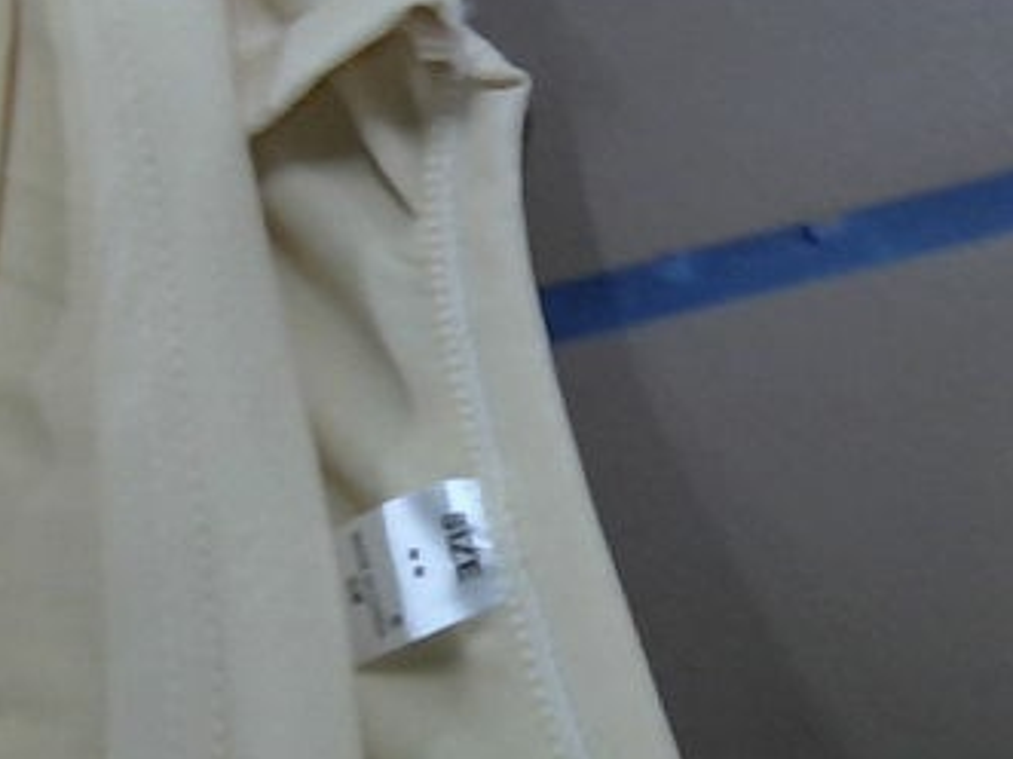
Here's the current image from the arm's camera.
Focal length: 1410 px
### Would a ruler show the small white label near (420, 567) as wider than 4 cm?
No.

